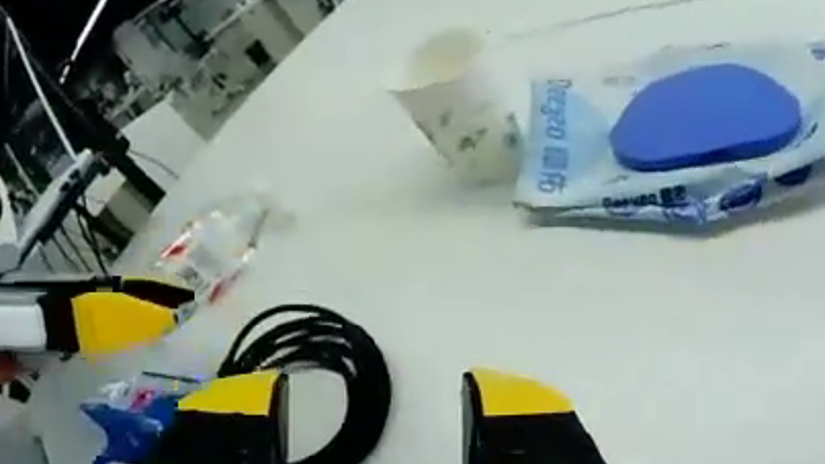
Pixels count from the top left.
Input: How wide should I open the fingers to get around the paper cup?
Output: About 1.9 inches.
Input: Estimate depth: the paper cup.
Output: About 8.6 inches.
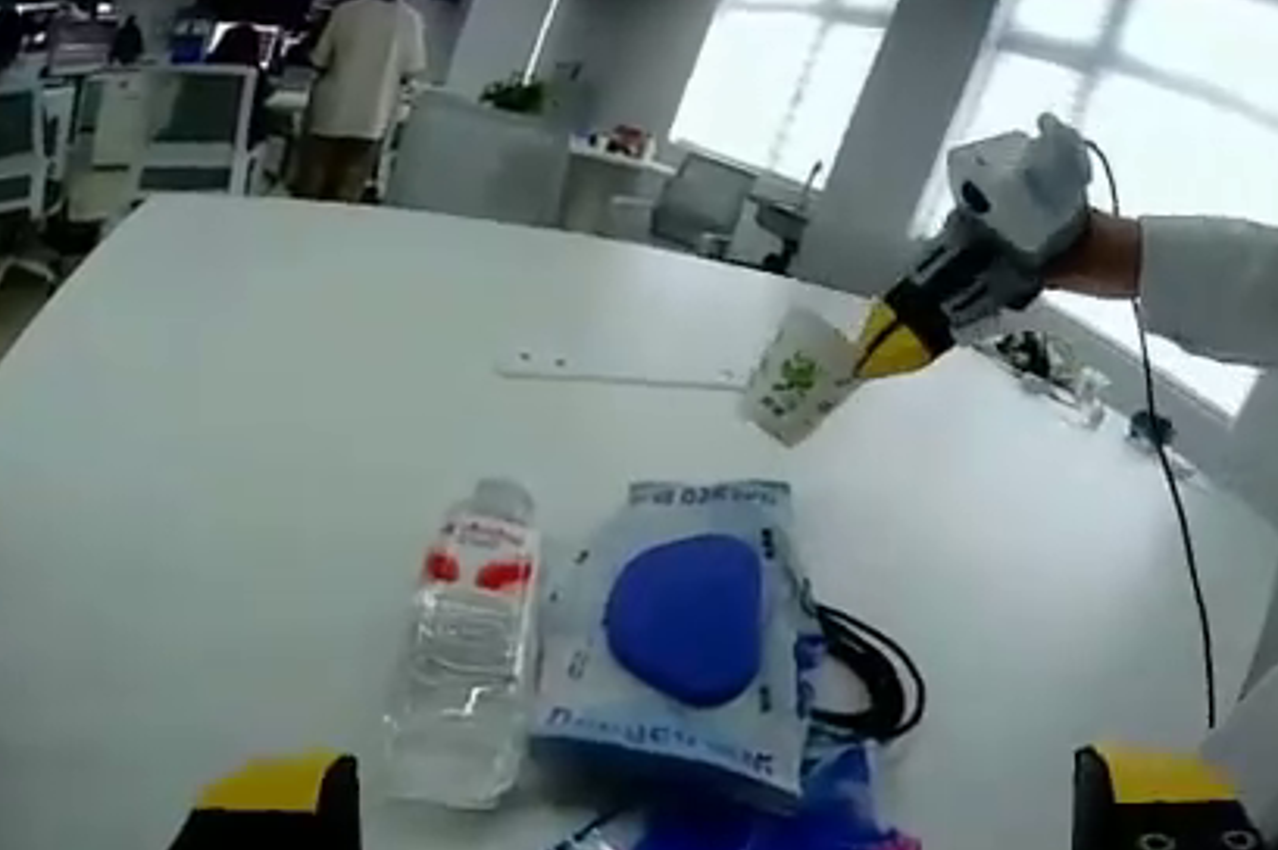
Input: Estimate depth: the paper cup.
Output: About 16.3 inches.
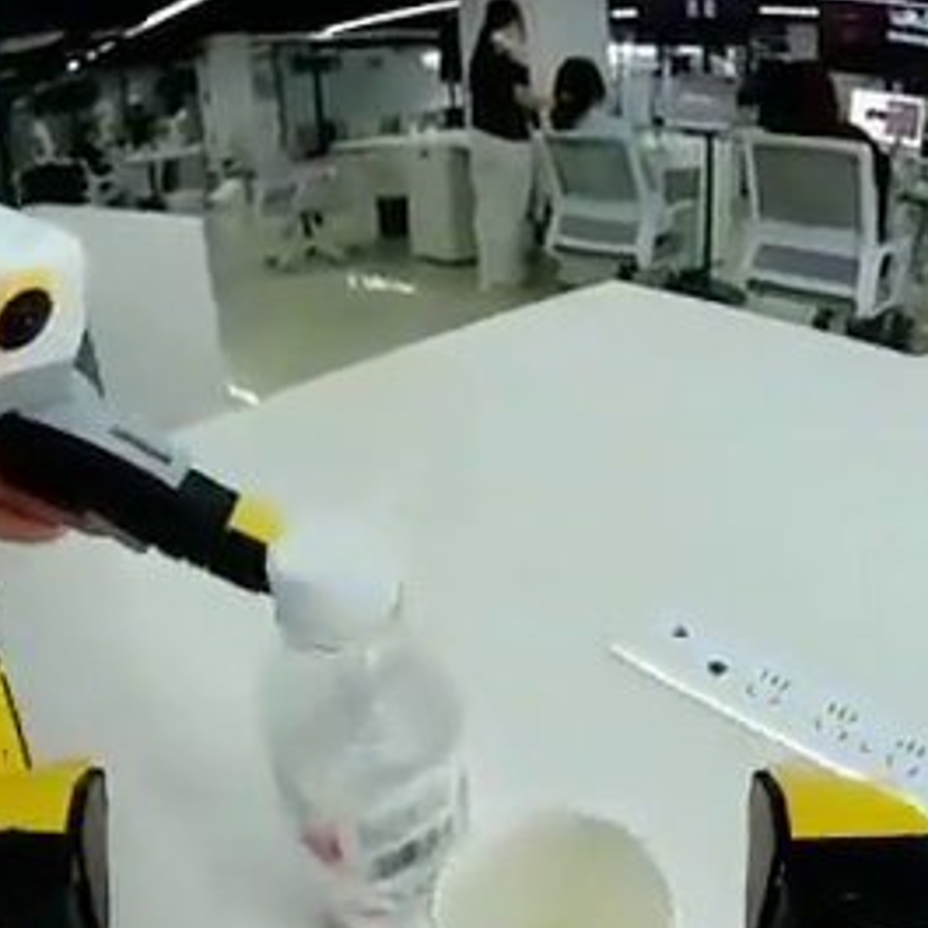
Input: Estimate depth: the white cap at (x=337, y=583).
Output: About 6.9 inches.
